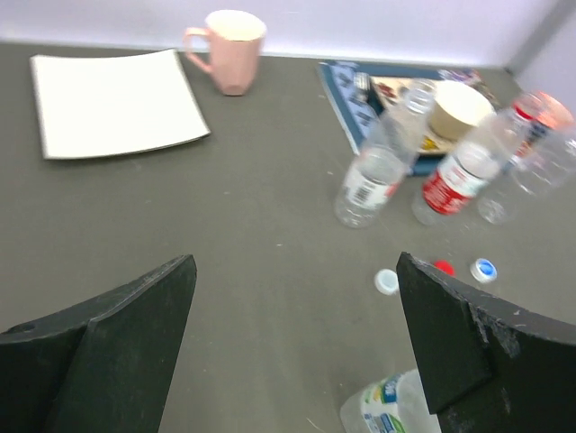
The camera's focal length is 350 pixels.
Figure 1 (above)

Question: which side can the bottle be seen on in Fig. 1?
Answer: Right.

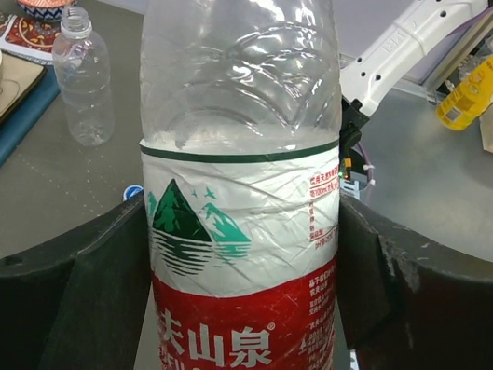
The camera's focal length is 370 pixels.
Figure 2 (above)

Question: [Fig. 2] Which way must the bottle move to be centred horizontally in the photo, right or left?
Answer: Right.

